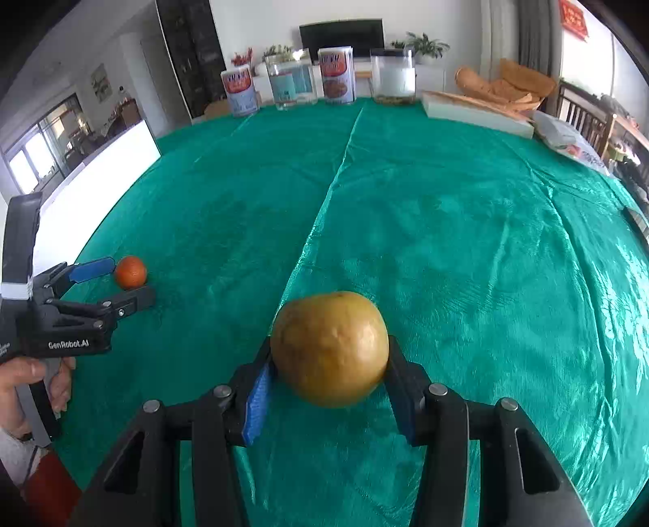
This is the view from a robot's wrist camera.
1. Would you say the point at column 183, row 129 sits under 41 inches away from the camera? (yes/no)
Yes
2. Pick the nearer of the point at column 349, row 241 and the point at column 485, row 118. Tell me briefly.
The point at column 349, row 241 is closer.
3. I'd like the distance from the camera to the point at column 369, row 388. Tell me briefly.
The point at column 369, row 388 sits about 3.6 inches away.
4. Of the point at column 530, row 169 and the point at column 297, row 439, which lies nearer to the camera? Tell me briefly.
The nearer one is the point at column 297, row 439.
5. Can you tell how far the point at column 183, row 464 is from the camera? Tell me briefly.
Somewhere near 3.6 inches.
